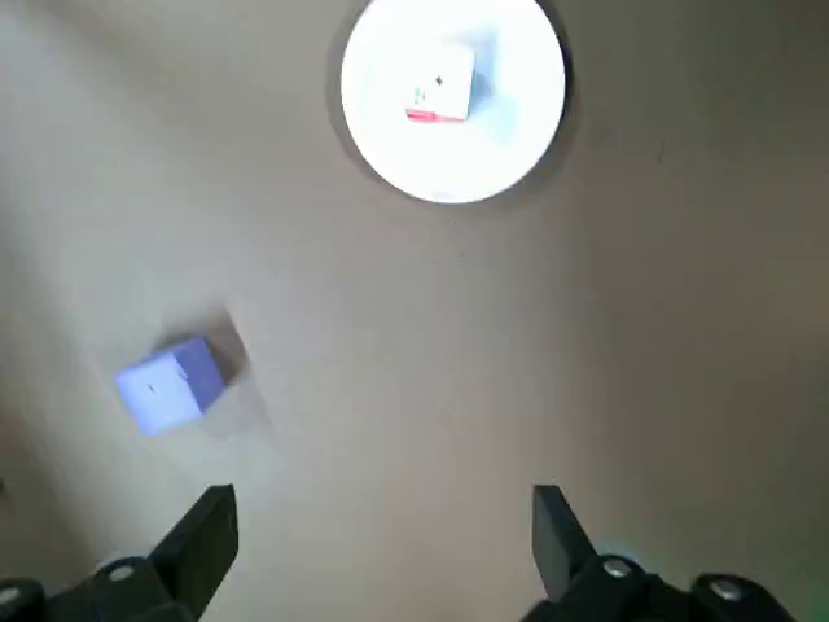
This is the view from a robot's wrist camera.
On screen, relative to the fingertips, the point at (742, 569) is lower.
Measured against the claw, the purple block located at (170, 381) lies left.
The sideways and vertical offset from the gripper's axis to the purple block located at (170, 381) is 20.1 centimeters left and 3.4 centimeters down.
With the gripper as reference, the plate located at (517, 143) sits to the right.
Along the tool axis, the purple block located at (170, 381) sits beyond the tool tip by 26.4 centimeters.
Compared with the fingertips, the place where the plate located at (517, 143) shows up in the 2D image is higher.
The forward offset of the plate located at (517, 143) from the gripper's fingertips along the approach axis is 29.1 centimeters.
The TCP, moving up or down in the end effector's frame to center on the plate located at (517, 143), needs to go 16.7 centimeters up.
